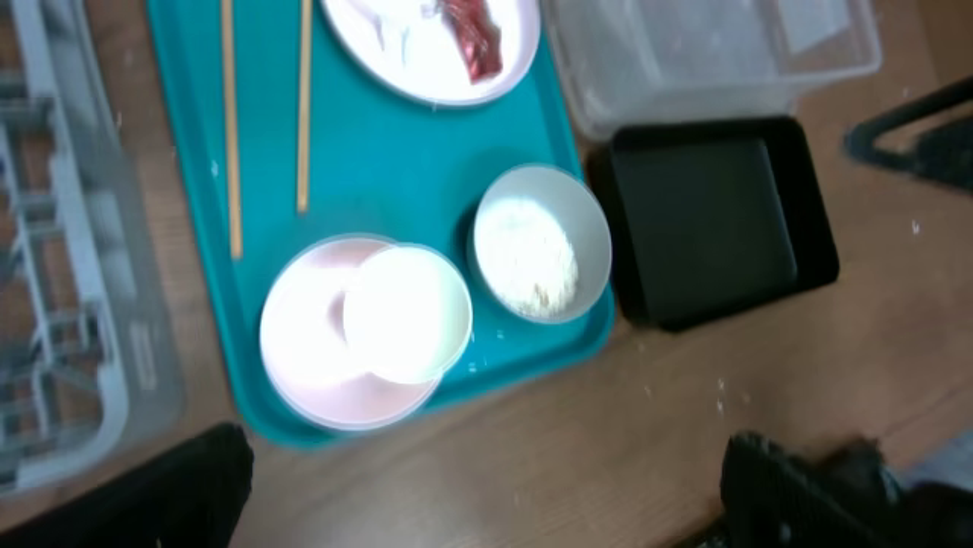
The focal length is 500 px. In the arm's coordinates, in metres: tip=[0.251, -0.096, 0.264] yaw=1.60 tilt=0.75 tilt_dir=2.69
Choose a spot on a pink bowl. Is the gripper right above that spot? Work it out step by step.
Pink bowl: pixel (336, 395)
Where the gripper would land: (333, 394)
Offset right in the image ≈ 0.002 m
Offset up in the image ≈ -0.001 m
Image right, in the arm's axes = (cos(yaw), sin(yaw)) = (cos(1.60), sin(1.60)) = (-0.029, 1.000)
Image up, in the arm's axes = (-sin(yaw), cos(yaw)) = (-1.000, -0.029)
Move = offset right × image right + offset up × image up = 0.002 × (-0.029, 1.000) + (-0.001) × (-1.000, -0.029) = (0.001, 0.002) m
Target = tip + move = (0.251, -0.096) + (0.001, 0.002) = (0.252, -0.094) m
Length of the move = √(0.001² + 0.002²) = 0.002 m
Lined up (within 0.02 m)? 0.002 < 0.02, so yes
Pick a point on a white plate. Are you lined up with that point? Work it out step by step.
White plate: pixel (417, 63)
Where the gripper would land: (333, 394)
Offset right in the image ≈ 0.048 m
Offset up in the image ≈ 0.257 m
Image right, in the arm's axes = (cos(yaw), sin(yaw)) = (cos(1.60), sin(1.60)) = (-0.029, 1.000)
Image up, in the arm's axes = (-sin(yaw), cos(yaw)) = (-1.000, -0.029)
Move = offset right × image right + offset up × image up = 0.048 × (-0.029, 1.000) + 0.257 × (-1.000, -0.029) = (-0.258, 0.041) m
Target = tip + move = (0.251, -0.096) + (-0.258, 0.041) = (-0.007, -0.055) m
Length of the move = √((-0.258)² + 0.041²) = 0.261 m
Lined up (within 0.02 m)? 0.261 ≥ 0.02, so no
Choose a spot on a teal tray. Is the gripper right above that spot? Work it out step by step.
Teal tray: pixel (411, 159)
Where the gripper would land: (333, 394)
Offset right in the image ≈ 0.049 m
Offset up in the image ≈ 0.179 m
Image right, in the arm's axes = (cos(yaw), sin(yaw)) = (cos(1.60), sin(1.60)) = (-0.029, 1.000)
Image up, in the arm's axes = (-sin(yaw), cos(yaw)) = (-1.000, -0.029)
Move = offset right × image right + offset up × image up = 0.049 × (-0.029, 1.000) + 0.179 × (-1.000, -0.029) = (-0.180, 0.044) m
Target = tip + move = (0.251, -0.096) + (-0.180, 0.044) = (0.071, -0.052) m
Length of the move = √((-0.180)² + 0.044²) = 0.185 m
Lined up (within 0.02 m)? 0.185 ≥ 0.02, so no
